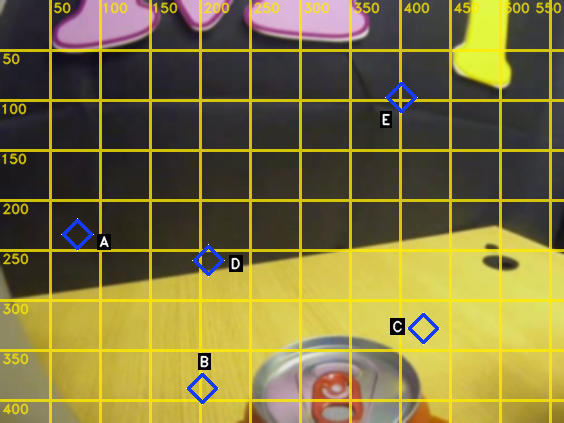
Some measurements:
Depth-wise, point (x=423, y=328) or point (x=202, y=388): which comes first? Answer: point (x=202, y=388)
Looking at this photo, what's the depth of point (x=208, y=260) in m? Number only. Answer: 0.476
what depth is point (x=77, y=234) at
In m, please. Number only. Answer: 0.404
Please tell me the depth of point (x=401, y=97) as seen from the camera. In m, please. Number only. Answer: 0.443
